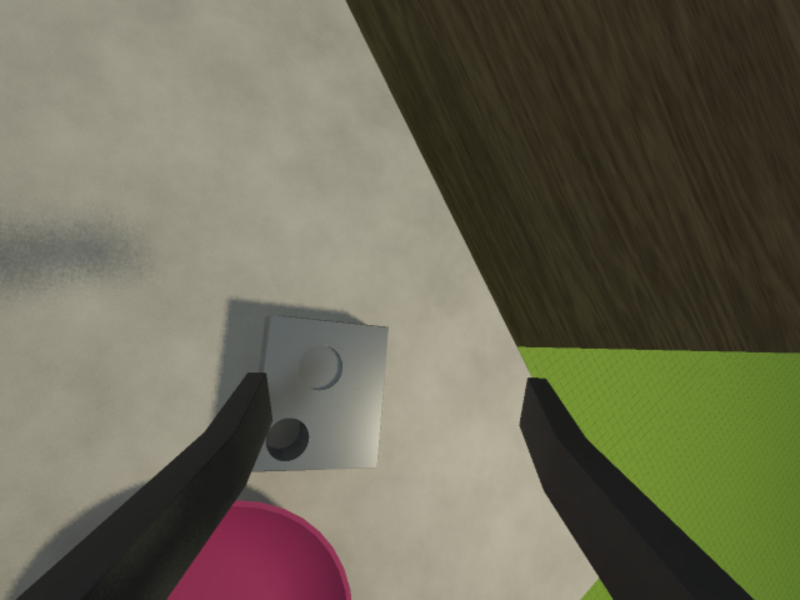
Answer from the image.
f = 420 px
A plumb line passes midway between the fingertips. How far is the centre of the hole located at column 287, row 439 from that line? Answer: 40mm
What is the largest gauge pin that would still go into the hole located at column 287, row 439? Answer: 24mm
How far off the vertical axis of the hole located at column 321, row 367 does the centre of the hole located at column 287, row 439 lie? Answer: 43mm
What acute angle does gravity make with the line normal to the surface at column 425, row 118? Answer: 90 deg
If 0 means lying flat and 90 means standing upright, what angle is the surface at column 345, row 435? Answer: 0 deg
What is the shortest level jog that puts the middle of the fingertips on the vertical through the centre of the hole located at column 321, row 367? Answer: 6mm
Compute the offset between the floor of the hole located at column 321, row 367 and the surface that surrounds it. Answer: 3mm
